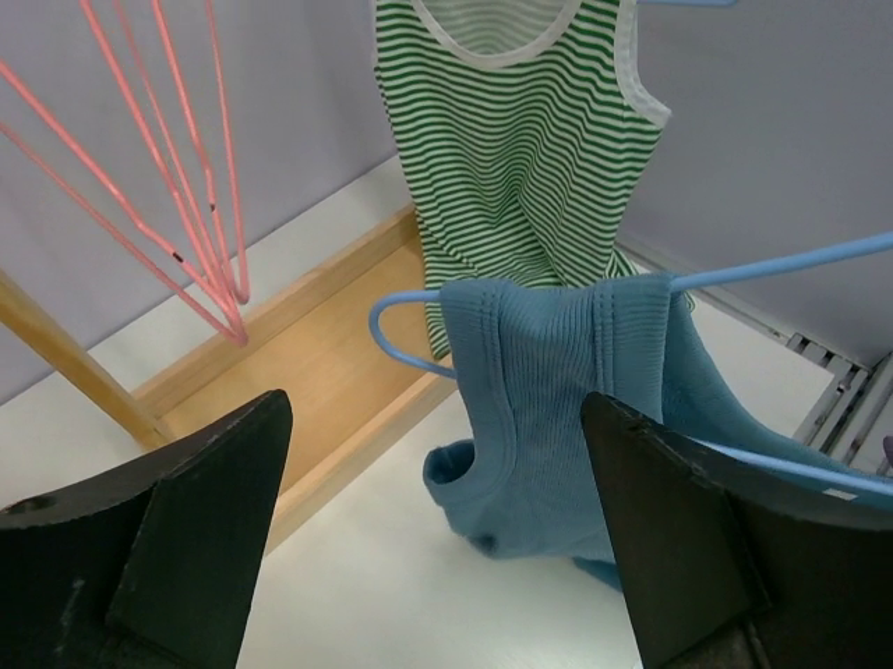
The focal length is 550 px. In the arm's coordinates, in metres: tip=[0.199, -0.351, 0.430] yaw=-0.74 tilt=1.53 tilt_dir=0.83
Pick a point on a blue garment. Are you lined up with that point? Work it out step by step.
Blue garment: pixel (535, 349)
Spot straight below the gripper: (465, 651)
Error right in the picture ~ 0.026 m
Error up in the picture ~ 0.017 m
Picture right, in the arm's axes = (cos(yaw), sin(yaw)) = (cos(-0.74), sin(-0.74)) = (0.738, -0.674)
Picture up, in the arm's axes = (-sin(yaw), cos(yaw)) = (0.674, 0.738)
Move = error right * picture right + error up * picture up = 0.026 * (0.738, -0.674) + 0.017 * (0.674, 0.738) = (0.031, -0.005) m
Goal = tip + move = (0.199, -0.351) + (0.031, -0.005) = (0.230, -0.356) m
Distance to move = sqrt(0.031**2 + (-0.005)**2) = 0.031 m
Lined up (within 0.02 m)? 0.031 >= 0.02, so no
